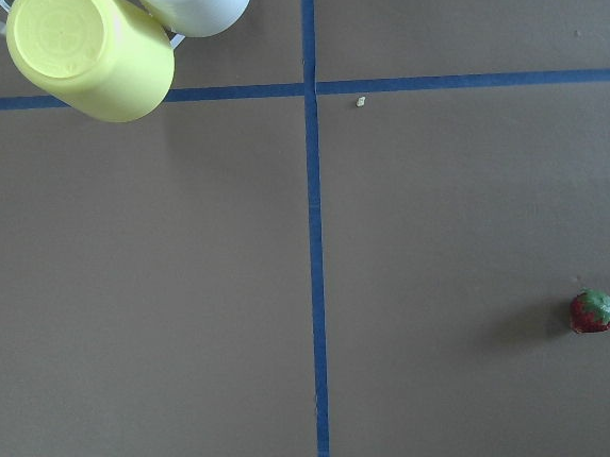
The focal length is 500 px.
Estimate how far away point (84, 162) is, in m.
0.40
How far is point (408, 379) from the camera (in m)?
0.40
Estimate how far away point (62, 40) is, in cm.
23.6
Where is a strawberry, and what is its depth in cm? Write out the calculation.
Pixel: (591, 307)
Edge pixels: (590, 289), (590, 332)
Size in the image = 332 - 289 = 43 px
Physical size ~ 3.2 cm
Depth = focal length * physical size / size in the image = 500 * 3.2 / 43 = 37.2 cm
